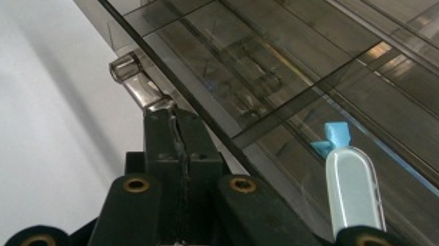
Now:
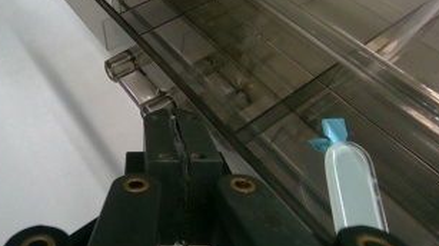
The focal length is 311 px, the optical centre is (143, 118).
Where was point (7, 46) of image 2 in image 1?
[34, 30]
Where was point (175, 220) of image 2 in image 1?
on the gripper
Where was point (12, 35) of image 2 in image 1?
[38, 19]
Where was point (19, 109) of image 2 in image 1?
[46, 90]
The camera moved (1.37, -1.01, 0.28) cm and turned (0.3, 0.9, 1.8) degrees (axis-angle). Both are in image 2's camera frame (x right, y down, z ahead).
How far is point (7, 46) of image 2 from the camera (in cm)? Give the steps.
In image 1: (34, 30)
Lens distortion: small
With the camera's turn undone = (34, 30) rotated by (-0.3, -0.9, -1.8) degrees = (26, 35)
Disparity in x = 26 - 7 = 19 px
Pixels from centre = 26 - 143 = -117 px
Depth = (focal length * move right - pixels from centre * move ahead) / disparity = (311 * 1.37 - (-117) * 0.28) / 19 = (426.07 - (-32.76)) / 19 = 458.83 / 19 = 24.1 cm
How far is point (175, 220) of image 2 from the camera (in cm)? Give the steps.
In image 1: it moves with the camera, so can't triangulate
Depth by eye ≈ 8.1 cm
